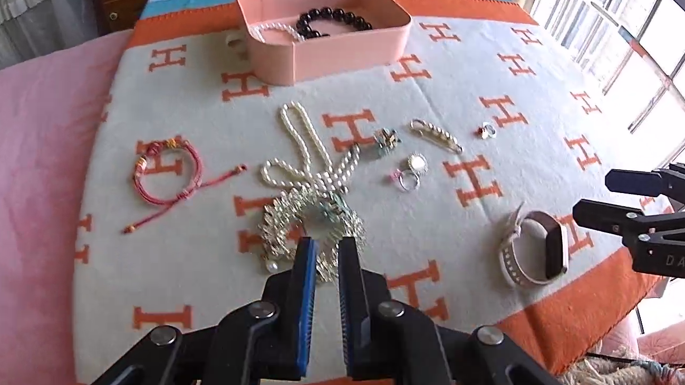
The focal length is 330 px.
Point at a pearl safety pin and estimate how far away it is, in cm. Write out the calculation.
Pixel: (425, 129)
Edge pixels: (410, 122), (462, 147)
Apparent span = √((462 − 410)² + (147 − 122)²) = 58 px
Physical span ≈ 5.4 cm
Depth = focal length × physical span / apparent span = 330 × 5.4 / 58 = 30.7 cm
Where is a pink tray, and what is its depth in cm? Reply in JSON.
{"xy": [282, 60], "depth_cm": 29.0}
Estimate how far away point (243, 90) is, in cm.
30.9
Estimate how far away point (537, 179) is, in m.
0.266
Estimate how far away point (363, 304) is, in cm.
7.7
